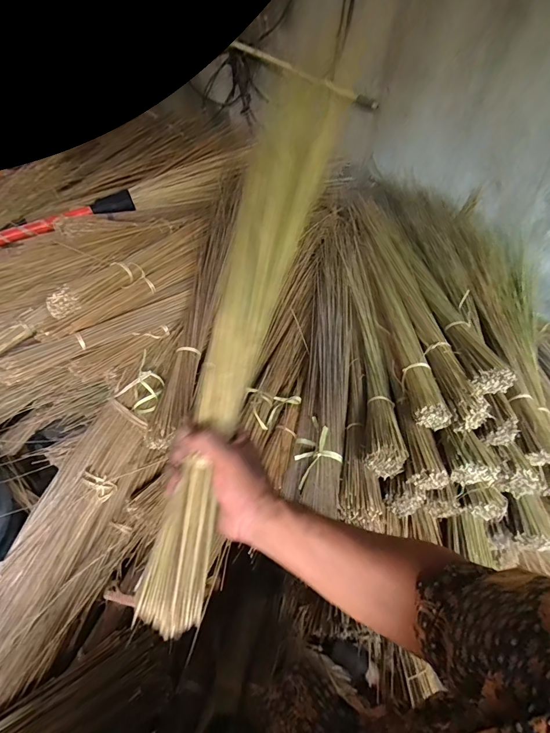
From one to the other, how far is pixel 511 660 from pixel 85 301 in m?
0.76

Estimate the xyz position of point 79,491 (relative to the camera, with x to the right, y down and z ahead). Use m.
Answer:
(-0.342, 0.219, 0.644)

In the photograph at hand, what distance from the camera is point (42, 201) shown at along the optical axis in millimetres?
1198

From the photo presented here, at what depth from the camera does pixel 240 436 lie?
38.9 cm

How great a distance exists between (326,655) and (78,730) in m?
0.39

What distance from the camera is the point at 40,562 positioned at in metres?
0.60

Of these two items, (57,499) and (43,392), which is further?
(43,392)

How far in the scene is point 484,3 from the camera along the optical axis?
2.874ft

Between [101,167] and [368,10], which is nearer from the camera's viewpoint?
[368,10]

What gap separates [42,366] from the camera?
2.123 ft

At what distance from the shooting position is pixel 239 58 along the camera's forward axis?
137.0cm

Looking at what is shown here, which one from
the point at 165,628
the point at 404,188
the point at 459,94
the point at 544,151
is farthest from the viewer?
the point at 404,188

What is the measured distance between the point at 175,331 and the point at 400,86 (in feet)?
3.53

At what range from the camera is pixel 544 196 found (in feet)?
3.17

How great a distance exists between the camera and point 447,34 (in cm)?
98.0

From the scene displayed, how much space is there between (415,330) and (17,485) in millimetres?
851

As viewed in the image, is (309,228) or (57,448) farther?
(309,228)

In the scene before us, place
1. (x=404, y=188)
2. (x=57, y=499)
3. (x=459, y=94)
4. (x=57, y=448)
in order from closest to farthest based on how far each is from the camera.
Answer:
1. (x=57, y=499)
2. (x=57, y=448)
3. (x=459, y=94)
4. (x=404, y=188)

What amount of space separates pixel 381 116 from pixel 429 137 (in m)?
0.20

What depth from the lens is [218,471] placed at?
0.35 meters

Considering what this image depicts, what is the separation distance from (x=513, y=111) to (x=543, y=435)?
0.79 meters

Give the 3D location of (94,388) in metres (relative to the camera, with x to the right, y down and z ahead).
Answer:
(-0.369, 0.046, 0.754)

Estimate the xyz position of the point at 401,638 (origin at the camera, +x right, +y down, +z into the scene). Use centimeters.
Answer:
(11.2, 24.1, 32.6)
